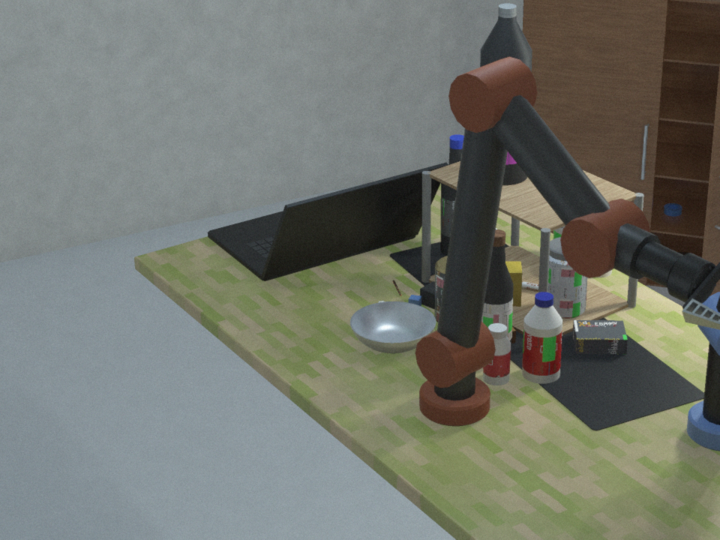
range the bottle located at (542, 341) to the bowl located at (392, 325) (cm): 31
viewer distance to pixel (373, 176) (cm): 569
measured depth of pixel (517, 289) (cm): 288
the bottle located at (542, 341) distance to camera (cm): 263
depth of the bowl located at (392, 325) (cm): 283
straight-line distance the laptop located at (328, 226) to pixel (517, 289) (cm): 36
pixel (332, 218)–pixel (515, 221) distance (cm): 37
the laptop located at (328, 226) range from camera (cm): 297
